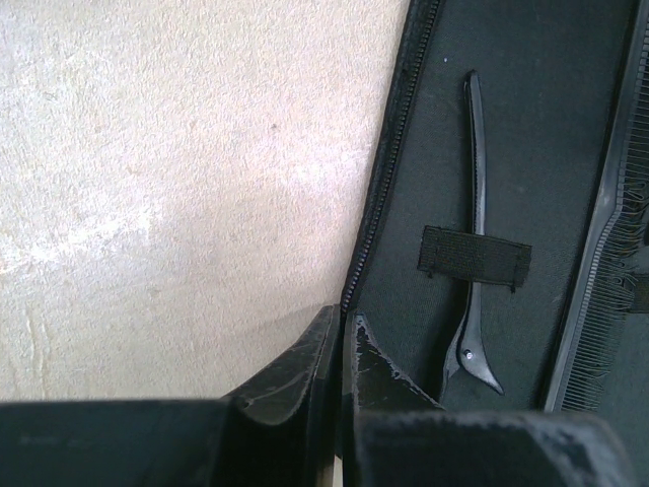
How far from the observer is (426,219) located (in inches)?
6.10

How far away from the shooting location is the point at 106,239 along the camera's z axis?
145 millimetres

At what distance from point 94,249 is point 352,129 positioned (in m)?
0.092

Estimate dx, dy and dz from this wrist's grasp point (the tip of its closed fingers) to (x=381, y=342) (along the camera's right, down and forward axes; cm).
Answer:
(1.4, 1.0, 0.9)

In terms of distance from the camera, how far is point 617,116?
15.7 centimetres

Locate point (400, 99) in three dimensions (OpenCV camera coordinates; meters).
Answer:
(0.027, -0.050, 0.152)

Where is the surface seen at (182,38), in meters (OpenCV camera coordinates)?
(-0.045, -0.065, 0.143)

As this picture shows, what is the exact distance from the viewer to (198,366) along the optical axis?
15.1 cm

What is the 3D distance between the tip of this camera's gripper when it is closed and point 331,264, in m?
0.020

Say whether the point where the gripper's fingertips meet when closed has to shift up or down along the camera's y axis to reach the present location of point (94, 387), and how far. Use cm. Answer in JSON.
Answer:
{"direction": "down", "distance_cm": 2.1}

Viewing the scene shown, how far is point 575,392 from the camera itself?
0.162 metres

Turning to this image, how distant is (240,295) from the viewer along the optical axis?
0.151m

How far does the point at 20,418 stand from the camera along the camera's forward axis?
0.113 ft

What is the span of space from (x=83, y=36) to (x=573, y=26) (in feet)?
0.550

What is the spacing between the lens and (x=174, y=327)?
0.149m

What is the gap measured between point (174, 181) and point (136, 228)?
19mm

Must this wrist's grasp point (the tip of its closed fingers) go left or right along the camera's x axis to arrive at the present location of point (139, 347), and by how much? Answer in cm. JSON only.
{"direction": "left", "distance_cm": 6.7}

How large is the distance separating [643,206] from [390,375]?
5.51 inches

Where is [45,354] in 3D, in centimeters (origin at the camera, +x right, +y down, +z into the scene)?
(-8.7, 3.5, 14.5)

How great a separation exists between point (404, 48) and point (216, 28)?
63mm

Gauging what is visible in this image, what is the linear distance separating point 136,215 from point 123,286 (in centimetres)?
2.3

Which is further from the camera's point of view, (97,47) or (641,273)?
(641,273)

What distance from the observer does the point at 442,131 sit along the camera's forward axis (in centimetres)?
15.3
